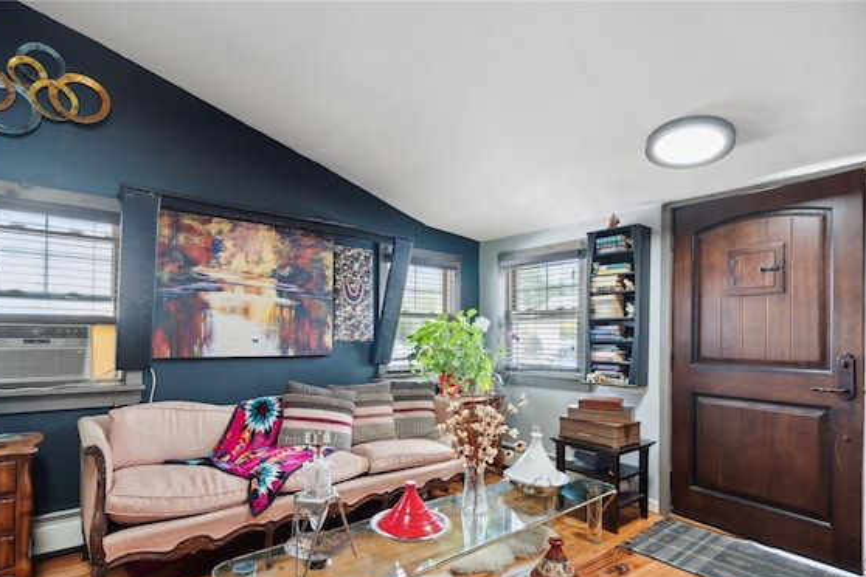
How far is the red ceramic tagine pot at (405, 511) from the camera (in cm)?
189.4
